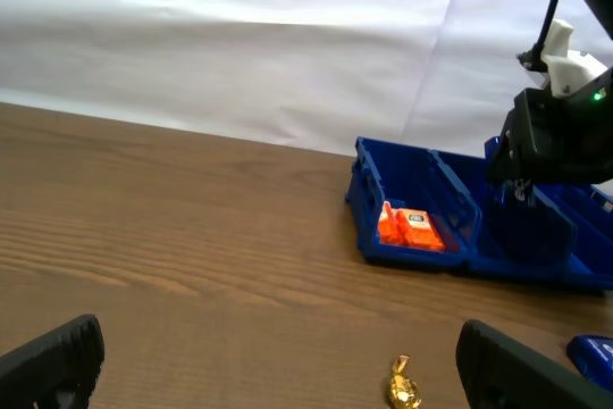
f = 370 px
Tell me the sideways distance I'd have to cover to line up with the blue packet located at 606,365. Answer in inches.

right: 10.0 inches

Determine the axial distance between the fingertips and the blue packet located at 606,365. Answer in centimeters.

14.7 centimeters

